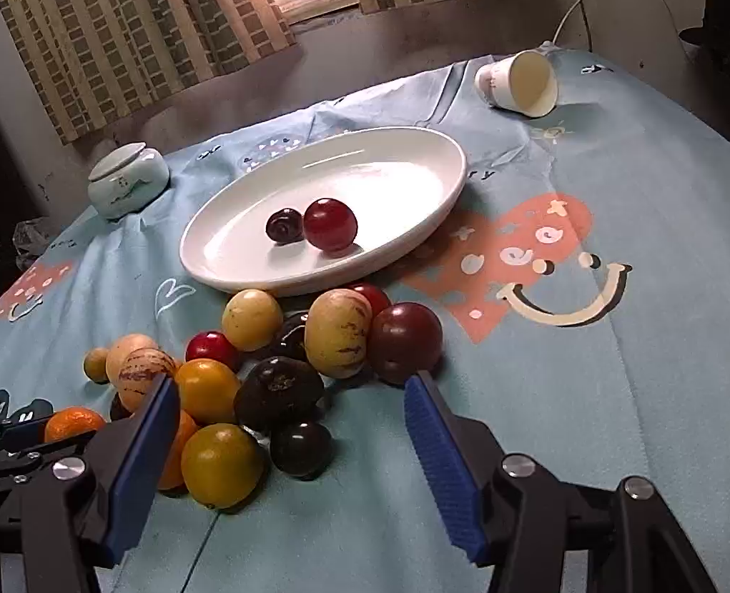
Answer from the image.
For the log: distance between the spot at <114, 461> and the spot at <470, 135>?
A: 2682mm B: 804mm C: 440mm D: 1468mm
C: 440mm
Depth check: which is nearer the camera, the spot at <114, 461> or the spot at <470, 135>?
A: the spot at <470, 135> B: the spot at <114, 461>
B: the spot at <114, 461>
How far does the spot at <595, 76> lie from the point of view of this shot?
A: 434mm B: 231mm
A: 434mm
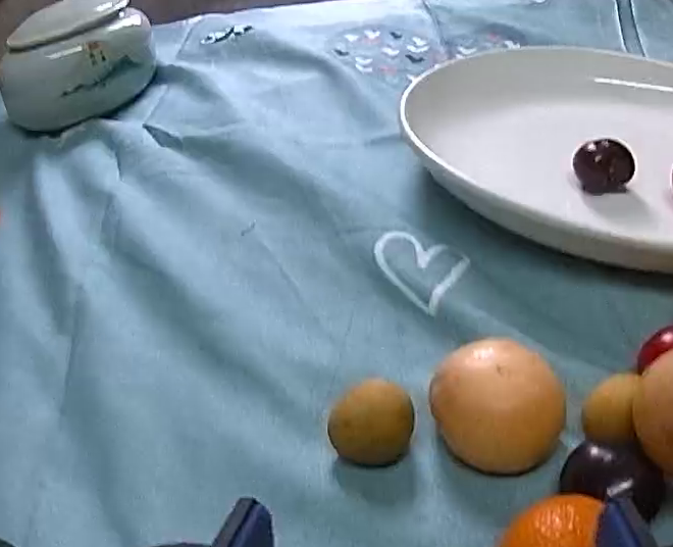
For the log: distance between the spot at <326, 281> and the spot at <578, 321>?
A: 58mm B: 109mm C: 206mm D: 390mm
B: 109mm
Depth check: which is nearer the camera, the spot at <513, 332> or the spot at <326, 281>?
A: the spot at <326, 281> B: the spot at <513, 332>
B: the spot at <513, 332>
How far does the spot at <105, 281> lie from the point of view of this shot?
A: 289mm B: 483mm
A: 289mm
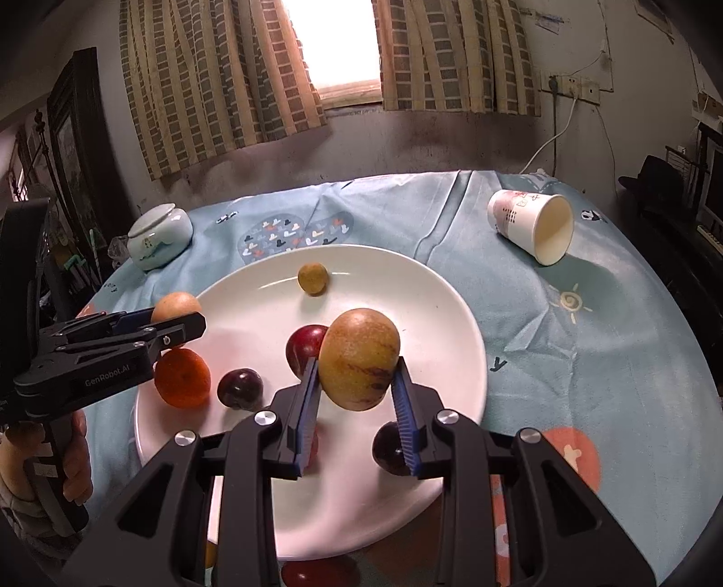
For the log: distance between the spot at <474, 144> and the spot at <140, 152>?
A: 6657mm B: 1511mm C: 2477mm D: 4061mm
B: 1511mm
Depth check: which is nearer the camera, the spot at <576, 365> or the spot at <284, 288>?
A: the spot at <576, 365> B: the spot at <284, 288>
A: the spot at <576, 365>
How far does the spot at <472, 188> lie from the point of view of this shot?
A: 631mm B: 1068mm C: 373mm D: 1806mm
C: 373mm
